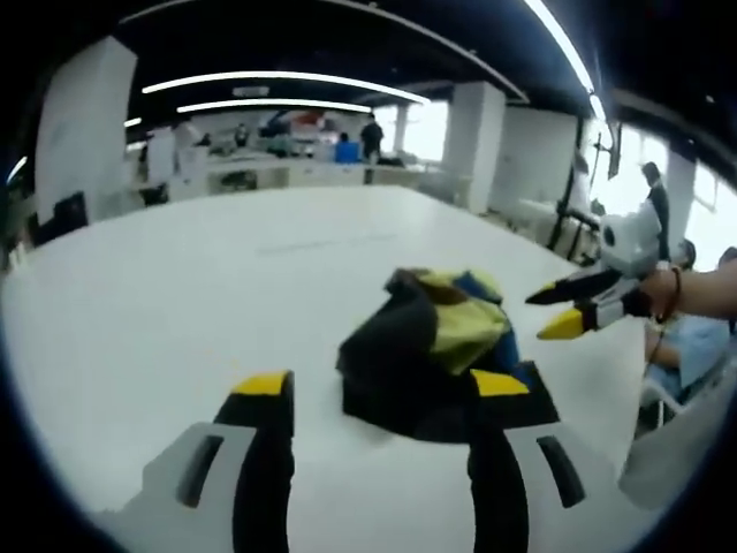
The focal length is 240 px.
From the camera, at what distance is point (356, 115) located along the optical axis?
17.334 feet

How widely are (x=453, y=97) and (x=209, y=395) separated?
5439 mm

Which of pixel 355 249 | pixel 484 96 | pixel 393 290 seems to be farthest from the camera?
pixel 484 96

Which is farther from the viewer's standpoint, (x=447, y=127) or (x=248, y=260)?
(x=447, y=127)

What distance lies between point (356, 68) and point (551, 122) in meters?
3.962

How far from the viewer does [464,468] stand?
0.128 metres

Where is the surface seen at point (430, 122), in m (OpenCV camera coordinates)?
(1.172, -3.294, 4.661)

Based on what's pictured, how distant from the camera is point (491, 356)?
0.203 metres

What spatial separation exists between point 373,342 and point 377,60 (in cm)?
498.8

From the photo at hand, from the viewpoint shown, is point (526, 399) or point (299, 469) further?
point (299, 469)

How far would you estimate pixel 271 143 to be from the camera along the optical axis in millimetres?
4688

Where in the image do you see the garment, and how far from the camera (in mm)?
(430, 351), 167 mm

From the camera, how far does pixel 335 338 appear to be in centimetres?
24.5

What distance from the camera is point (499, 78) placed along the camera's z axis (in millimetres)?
2819

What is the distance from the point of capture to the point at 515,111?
3654mm

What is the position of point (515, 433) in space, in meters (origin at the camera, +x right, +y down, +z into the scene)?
(0.046, 0.055, 0.059)

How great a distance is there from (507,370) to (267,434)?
8.68 inches

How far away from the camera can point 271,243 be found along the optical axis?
43.0 cm
